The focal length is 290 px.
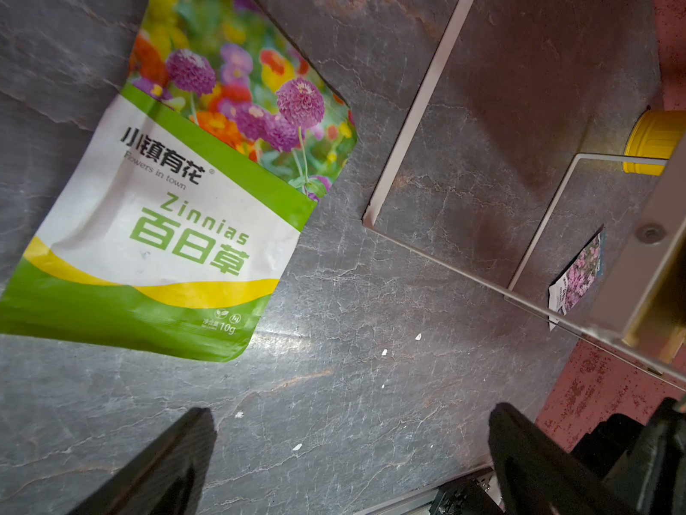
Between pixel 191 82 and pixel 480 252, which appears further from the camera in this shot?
pixel 480 252

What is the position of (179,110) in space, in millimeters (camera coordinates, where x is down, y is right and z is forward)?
(-64, -76, 137)

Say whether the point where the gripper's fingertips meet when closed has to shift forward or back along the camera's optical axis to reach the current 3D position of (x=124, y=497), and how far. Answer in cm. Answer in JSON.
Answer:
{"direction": "back", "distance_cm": 3.3}

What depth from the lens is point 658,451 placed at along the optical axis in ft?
0.394

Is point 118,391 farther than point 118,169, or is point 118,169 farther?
point 118,391

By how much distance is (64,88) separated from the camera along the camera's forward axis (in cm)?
12.3

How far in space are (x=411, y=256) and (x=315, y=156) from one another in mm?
135

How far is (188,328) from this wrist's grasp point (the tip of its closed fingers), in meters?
0.126

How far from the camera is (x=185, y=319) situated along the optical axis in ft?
0.576

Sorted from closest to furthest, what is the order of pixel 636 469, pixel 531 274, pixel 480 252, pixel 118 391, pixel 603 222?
pixel 636 469, pixel 118 391, pixel 480 252, pixel 531 274, pixel 603 222

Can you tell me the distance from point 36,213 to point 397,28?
22.0 centimetres

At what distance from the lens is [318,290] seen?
0.743 ft

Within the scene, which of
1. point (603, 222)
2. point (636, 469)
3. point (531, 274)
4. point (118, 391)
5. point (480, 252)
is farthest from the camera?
point (603, 222)

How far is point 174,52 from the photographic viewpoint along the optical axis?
131 millimetres

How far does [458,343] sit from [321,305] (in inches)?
8.95

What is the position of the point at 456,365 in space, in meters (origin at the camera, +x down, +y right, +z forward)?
(0.137, 0.154, 0.387)

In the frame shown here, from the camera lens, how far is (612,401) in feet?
2.113

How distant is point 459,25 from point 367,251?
0.571ft

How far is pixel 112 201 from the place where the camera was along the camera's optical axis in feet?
0.447

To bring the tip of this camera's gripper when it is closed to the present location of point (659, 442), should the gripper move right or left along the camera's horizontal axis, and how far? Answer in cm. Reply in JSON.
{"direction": "right", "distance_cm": 12.9}

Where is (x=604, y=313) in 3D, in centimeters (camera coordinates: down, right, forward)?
(1.9, 9.7, 10.4)

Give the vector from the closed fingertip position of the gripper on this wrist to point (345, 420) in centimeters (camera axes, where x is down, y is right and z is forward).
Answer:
(10.7, 0.1, 20.2)

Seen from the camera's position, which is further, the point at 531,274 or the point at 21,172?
the point at 531,274

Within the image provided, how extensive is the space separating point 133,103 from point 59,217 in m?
0.057

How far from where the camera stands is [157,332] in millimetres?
168

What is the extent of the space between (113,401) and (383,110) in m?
0.243

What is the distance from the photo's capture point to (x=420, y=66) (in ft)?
0.685
